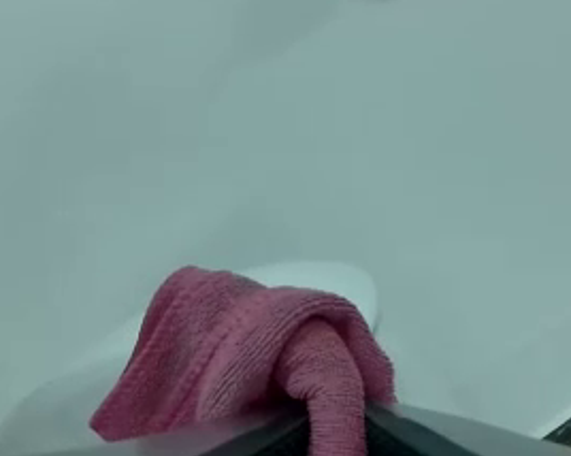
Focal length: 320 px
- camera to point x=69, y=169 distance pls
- 433 millimetres
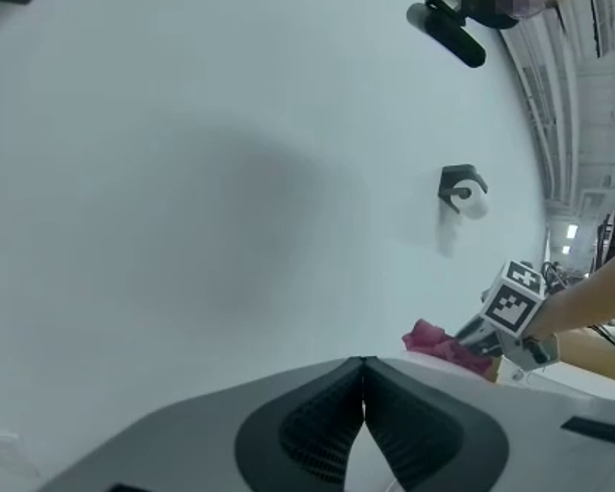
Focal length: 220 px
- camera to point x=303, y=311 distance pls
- 390 millimetres
